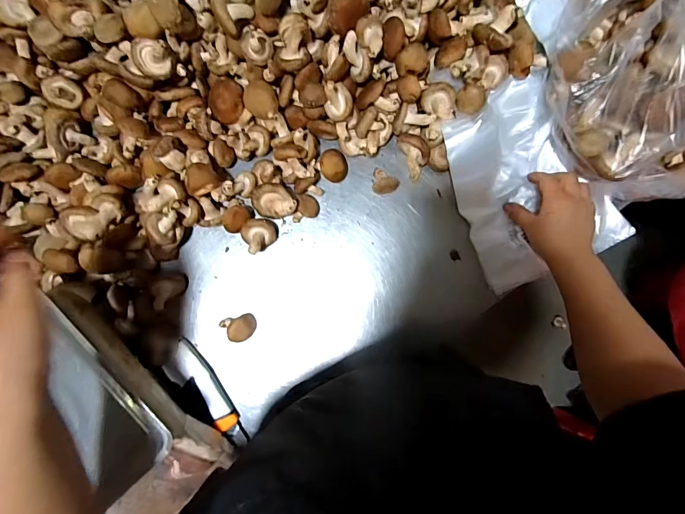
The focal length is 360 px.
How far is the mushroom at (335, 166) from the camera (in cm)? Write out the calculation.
Opposite edges: (333, 148), (333, 183)
Actual size ~ 4.7 cm
Apparent size = 183 - 148 = 35 px
Depth = focal length * actual size / apparent size = 360 * 4.7 / 35 = 48.3 cm
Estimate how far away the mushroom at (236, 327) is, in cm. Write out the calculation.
Opposite edges: (220, 327), (256, 319)
Actual size ~ 5.0 cm
Apparent size = sqrt((256 - 220)**2 + (327 - 319)**2) = 37 px
Depth = focal length * actual size / apparent size = 360 * 5.0 / 37 = 48.6 cm
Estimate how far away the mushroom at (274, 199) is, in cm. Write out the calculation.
Opposite edges: (251, 201), (296, 201)
Actual size ~ 6.0 cm
Apparent size = 296 - 251 = 45 px
Depth = focal length * actual size / apparent size = 360 * 6.0 / 45 = 48.0 cm
